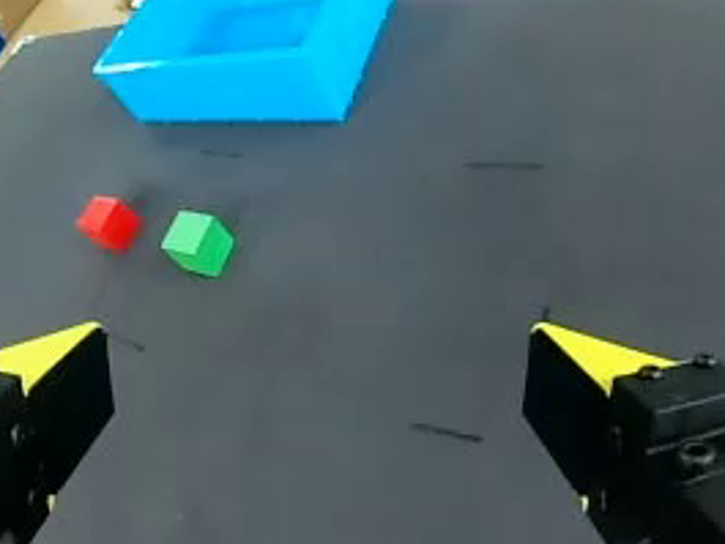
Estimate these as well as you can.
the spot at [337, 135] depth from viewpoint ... 399 millimetres
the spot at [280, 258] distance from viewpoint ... 363 millimetres
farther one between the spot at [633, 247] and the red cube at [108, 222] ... the red cube at [108, 222]
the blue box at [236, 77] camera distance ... 389 millimetres
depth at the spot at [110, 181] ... 467 millimetres
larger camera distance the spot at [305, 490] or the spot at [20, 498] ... the spot at [305, 490]
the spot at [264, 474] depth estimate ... 294 millimetres
